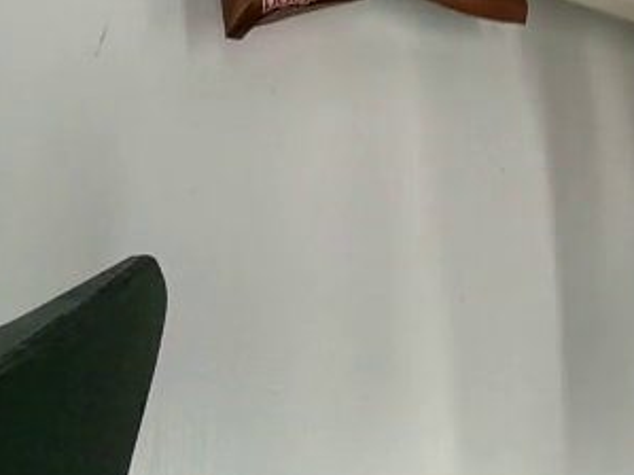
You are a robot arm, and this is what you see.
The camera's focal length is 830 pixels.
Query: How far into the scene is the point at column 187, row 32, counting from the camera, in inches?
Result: 16.0
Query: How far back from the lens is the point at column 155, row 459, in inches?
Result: 14.1
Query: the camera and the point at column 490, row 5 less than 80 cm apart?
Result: Yep
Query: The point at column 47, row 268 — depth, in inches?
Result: 14.2
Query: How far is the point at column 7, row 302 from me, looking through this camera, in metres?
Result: 0.351
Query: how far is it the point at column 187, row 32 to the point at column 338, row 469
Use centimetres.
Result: 21.9
